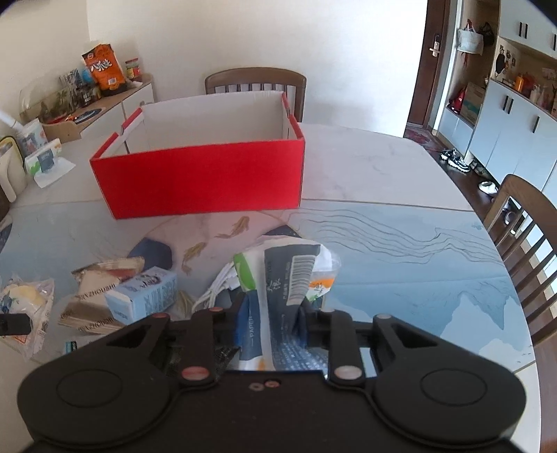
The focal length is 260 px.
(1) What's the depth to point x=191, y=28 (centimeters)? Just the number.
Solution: 83.2
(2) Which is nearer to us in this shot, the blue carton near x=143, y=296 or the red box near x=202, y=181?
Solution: blue carton
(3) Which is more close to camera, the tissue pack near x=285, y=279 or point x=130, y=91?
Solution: tissue pack near x=285, y=279
